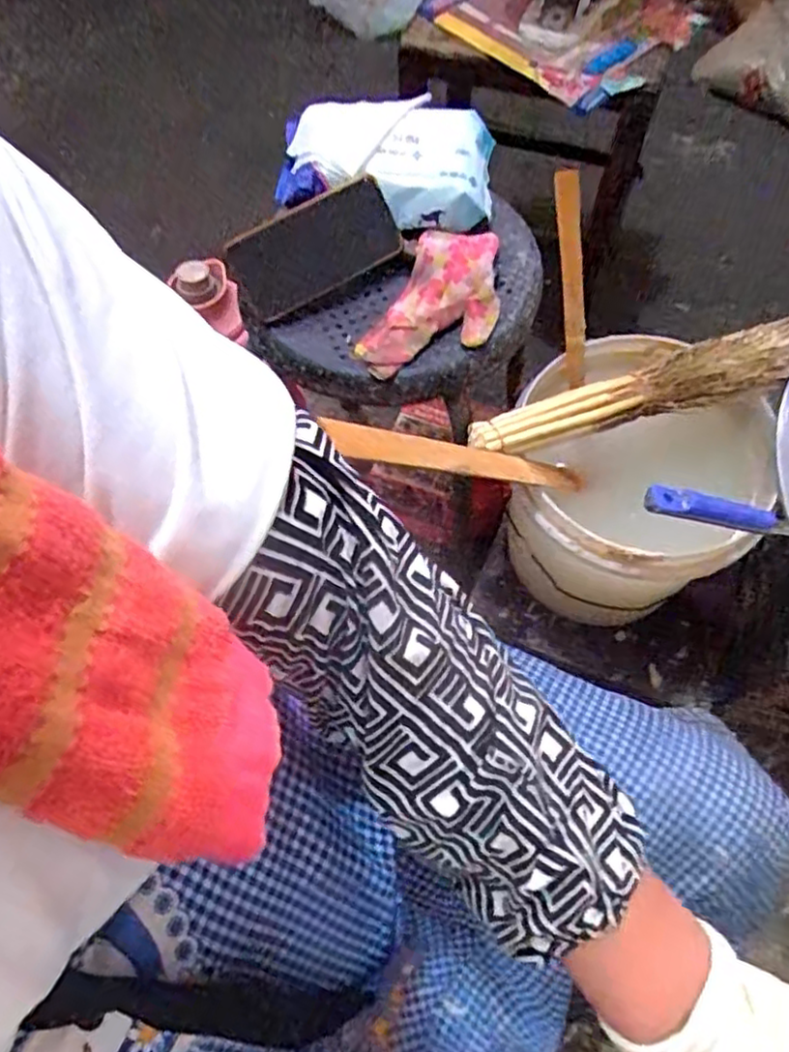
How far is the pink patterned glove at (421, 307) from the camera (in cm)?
62.9
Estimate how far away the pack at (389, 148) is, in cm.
67.2
